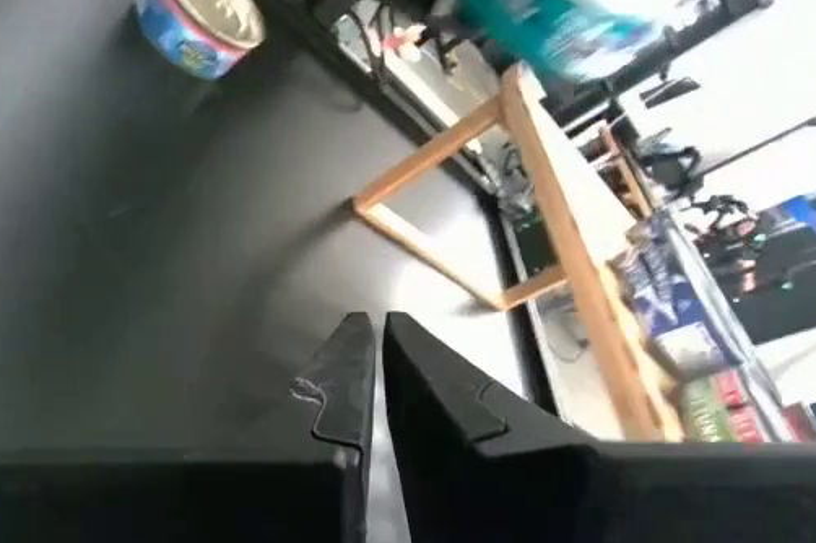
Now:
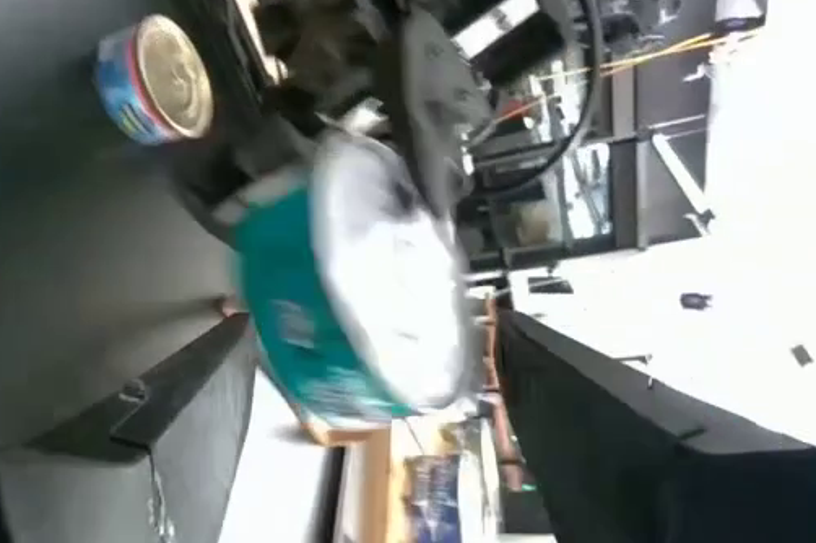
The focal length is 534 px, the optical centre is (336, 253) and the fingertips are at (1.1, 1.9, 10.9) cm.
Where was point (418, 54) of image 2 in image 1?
out of view
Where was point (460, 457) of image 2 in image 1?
[667, 236]
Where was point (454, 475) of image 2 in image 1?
[670, 251]
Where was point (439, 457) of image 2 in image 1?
[641, 246]
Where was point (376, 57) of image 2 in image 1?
out of view
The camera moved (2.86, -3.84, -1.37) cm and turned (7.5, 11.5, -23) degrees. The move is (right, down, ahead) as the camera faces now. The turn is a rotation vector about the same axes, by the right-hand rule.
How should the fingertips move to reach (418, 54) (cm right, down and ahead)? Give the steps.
In image 1: out of view, so can't triangulate
Depth by eye ≈ 19.3 cm
Right of the camera = (x - centre x) × depth / focal length = (418 - 336) × 19.3 / 534 = 3.0 cm
Down from the camera = (y - centre y) × depth / focal length = (54 - 253) × 19.3 / 534 = -7.2 cm
From the fingertips = (right, down, depth) - fingertips = (3.0, -7.2, 19.3) - (1.1, 1.9, 10.9) = (1.9, -9.1, 8.4) cm
Between the fingers? no
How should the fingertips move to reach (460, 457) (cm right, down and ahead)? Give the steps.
In image 1: (667, 236)
Lens distortion: small
Without the rotation = (667, 236) rotated by (-7.5, -11.5, 23) degrees = (509, 404)
Shift in y = 404 - 457 = -53 px
Pixels from centre = 404 - 253 = 151 px
Depth = (focal length × move down - pixels from centre × move ahead) / shift = (534 × (-3.84) - 151 × (-1.37)) / (-53) = (-2050.56 - (-206.87)) / (-53) = -1843.69 / (-53) = 34.8 cm
Right of the camera ≈ 8.2 cm
Down from the camera ≈ 13.4 cm
From the fingertips = (right, down, depth) - fingertips = (8.2, 13.4, 34.8) - (1.1, 1.9, 10.9) = (7.1, 11.5, 23.9) cm
Between the fingers? no
